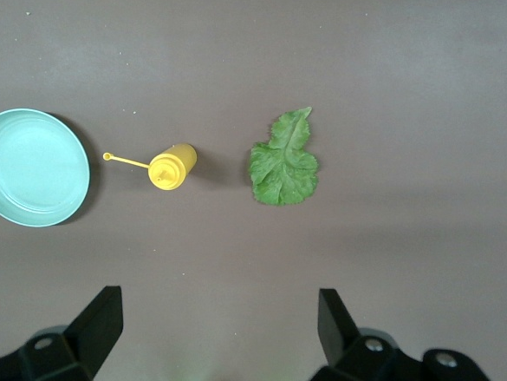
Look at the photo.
For the tool tip to get to the leaf, move it 76 millimetres right, 20 millimetres up and 395 millimetres forward.
